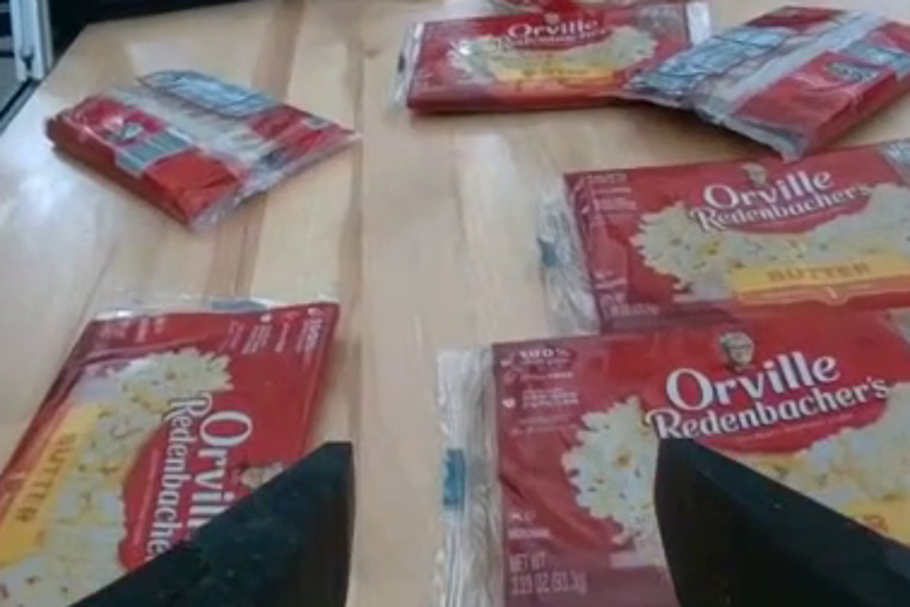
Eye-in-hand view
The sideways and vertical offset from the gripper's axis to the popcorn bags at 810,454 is 3.8 in right and 1.9 in down.
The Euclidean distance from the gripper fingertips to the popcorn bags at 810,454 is 5.6 in.
